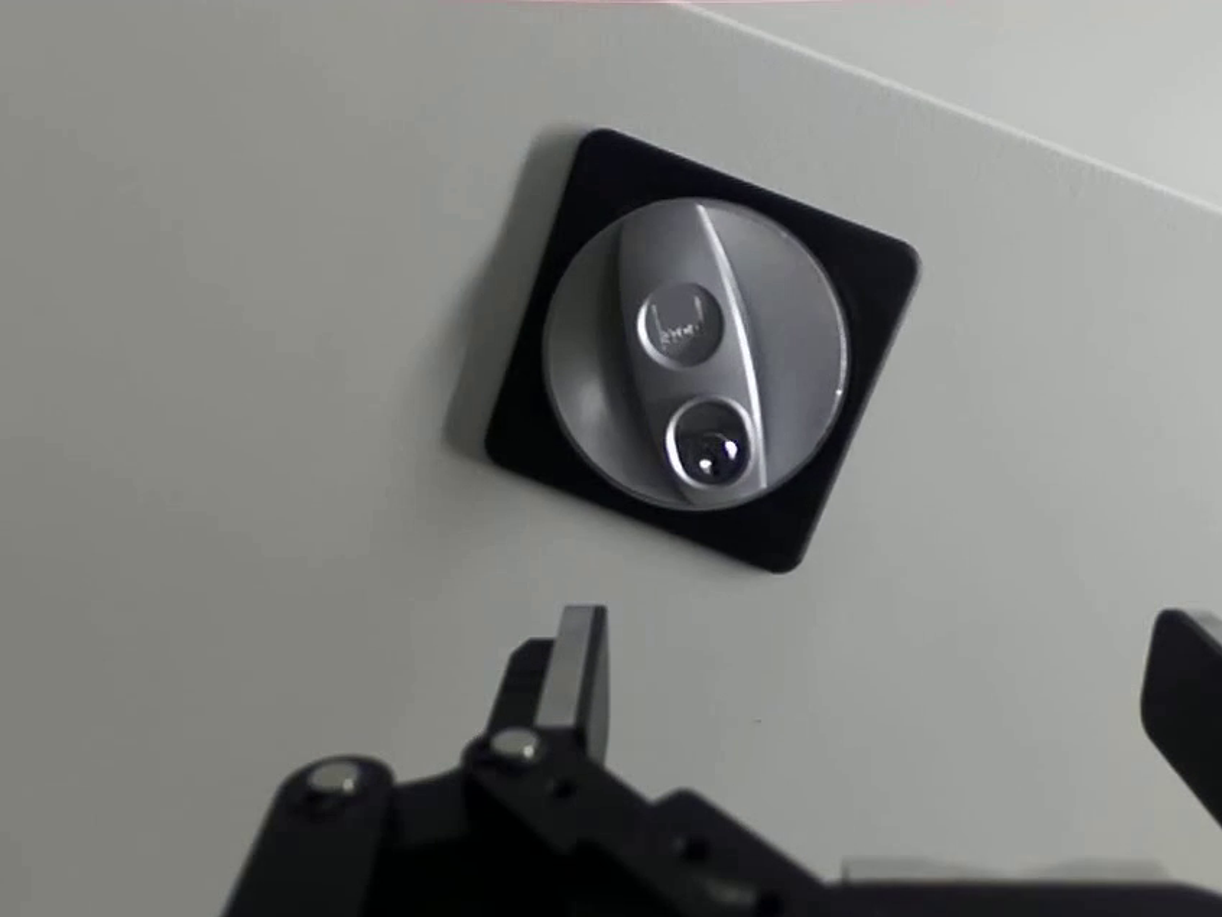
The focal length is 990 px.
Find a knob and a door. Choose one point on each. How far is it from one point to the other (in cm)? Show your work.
Knob: pixel (694, 354), depth ≈ 25.8 cm
Door: pixel (174, 406), depth ≈ 28.3 cm
Difference across the image ≈ 14.9 cm
Depth difference = 28.3 - 25.8 = 2.5 cm
Distance = √(difference across the image² + depth difference²) = √(14.9² + 2.5²) = 15.1 cm
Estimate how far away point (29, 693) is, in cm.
30.2
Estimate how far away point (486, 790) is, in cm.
10.7
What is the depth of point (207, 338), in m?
0.279
